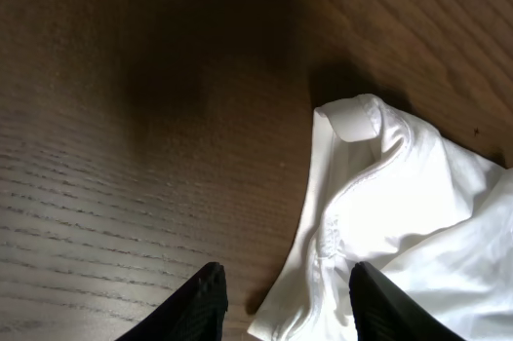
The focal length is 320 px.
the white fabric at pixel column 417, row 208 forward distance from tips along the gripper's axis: 8.0cm
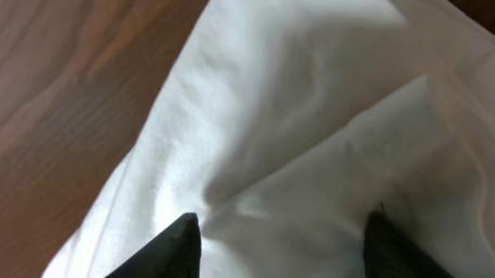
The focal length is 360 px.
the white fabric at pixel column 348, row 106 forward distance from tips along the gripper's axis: 2.0cm
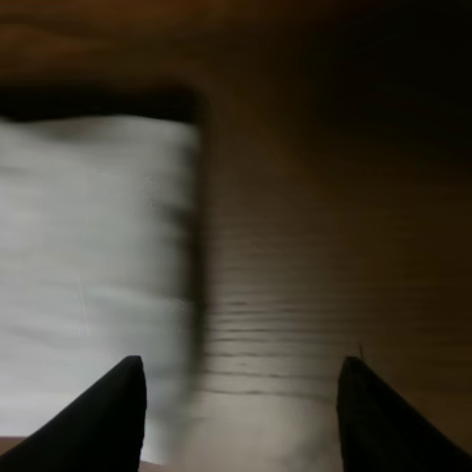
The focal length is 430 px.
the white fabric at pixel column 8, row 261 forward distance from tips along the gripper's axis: 11.4cm
